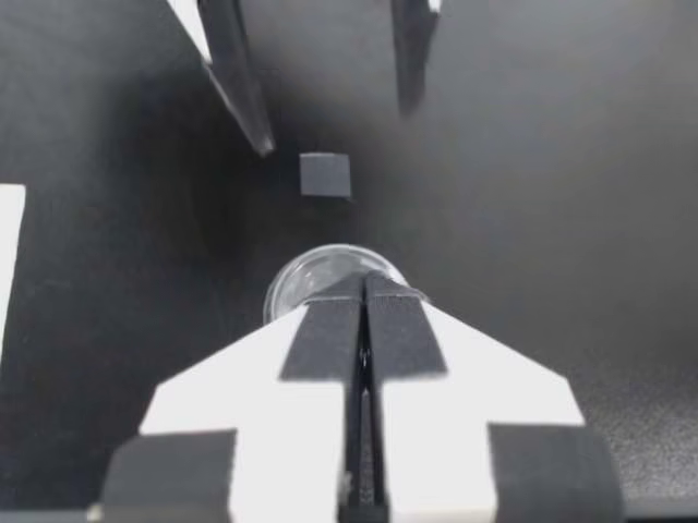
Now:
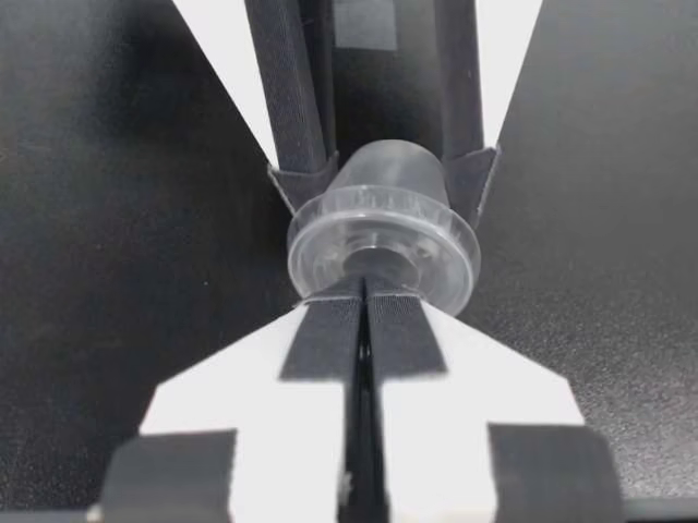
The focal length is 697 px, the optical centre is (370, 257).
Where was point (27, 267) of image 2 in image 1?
[52, 381]
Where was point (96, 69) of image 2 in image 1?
[109, 218]
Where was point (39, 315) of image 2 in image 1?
[61, 421]
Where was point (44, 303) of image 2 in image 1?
[65, 411]
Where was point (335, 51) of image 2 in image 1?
[300, 198]
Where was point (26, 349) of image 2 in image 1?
[50, 449]
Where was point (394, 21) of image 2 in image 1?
[348, 172]
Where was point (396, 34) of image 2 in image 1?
[350, 182]
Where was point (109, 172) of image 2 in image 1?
[118, 302]
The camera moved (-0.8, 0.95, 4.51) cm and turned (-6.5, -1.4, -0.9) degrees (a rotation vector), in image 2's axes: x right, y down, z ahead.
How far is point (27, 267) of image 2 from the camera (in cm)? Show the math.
In image 1: (52, 381)
Lens distortion: small
Corrected for the turn = (52, 381) rotated by (6.5, 1.4, 0.9) degrees = (75, 295)
Parallax in x = 75 - 27 = 48 px
Pixels from centre = 75 - 370 = -295 px
Depth = (focal length * move right - pixels from centre * move ahead) / parallax = (697 * (-0.8) - (-295) * 4.51) / 48 = (-557.6 - (-1330.45)) / 48 = 772.85 / 48 = 16.1 cm
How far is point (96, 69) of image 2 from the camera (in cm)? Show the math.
In image 1: (109, 218)
Lens distortion: small
Corrected for the turn = (109, 218) rotated by (6.5, 1.4, 0.9) degrees = (126, 135)
Parallax in y = 135 - 69 = 66 px
Pixels from centre = 135 - 257 = -122 px
Depth = (focal length * move down - pixels from centre * move ahead) / parallax = (697 * 0.95 - (-122) * 4.51) / 66 = (662.15 - (-550.22)) / 66 = 1212.37 / 66 = 18.4 cm
